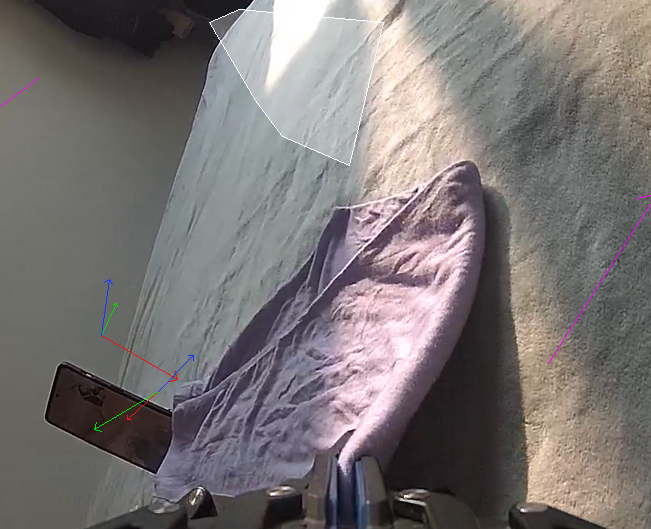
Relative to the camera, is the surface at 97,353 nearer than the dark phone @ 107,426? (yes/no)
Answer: No
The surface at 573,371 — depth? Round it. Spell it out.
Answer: Fifteen centimetres
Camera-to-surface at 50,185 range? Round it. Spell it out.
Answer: One hundred ninety-four centimetres
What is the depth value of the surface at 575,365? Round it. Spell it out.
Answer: Fifteen centimetres
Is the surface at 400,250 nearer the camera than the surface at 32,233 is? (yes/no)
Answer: Yes
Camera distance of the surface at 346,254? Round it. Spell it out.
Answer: Thirty-two centimetres
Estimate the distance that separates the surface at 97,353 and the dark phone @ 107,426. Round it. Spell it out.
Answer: One hundred thirty-nine centimetres
